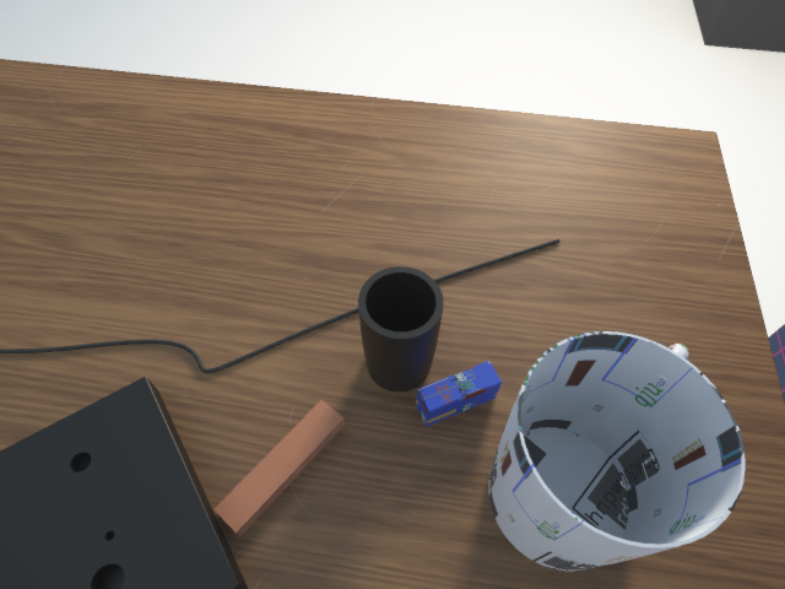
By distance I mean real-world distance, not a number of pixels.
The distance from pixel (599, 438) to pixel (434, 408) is 107 mm.
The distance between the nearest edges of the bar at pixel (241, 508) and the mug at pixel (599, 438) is 97 mm.
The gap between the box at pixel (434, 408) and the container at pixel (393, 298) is 10 mm.
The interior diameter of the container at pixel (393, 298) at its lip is 41 mm.
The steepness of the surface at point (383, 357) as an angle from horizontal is 89 deg.
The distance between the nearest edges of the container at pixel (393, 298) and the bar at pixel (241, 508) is 34 mm.
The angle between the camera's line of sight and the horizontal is 57 deg.
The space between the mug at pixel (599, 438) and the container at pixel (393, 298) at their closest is 60 mm.
